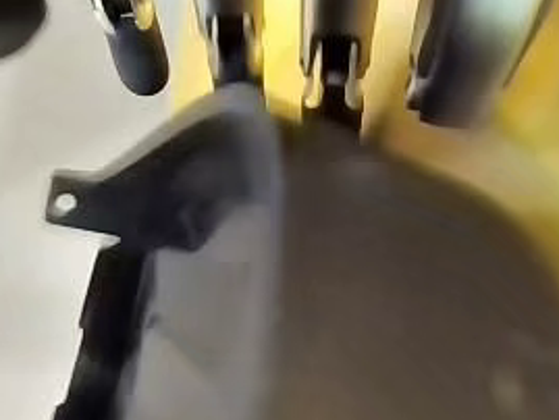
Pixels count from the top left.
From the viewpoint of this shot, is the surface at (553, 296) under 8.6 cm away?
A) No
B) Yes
A
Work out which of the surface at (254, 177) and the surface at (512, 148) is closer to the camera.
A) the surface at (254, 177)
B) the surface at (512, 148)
A
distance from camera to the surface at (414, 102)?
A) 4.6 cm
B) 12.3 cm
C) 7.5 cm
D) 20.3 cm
B
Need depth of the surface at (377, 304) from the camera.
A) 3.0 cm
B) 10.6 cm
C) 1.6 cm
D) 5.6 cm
B
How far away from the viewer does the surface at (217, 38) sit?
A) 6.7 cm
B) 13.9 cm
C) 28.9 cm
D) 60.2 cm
B
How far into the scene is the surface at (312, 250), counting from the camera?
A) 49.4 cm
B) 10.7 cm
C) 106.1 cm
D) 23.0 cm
B
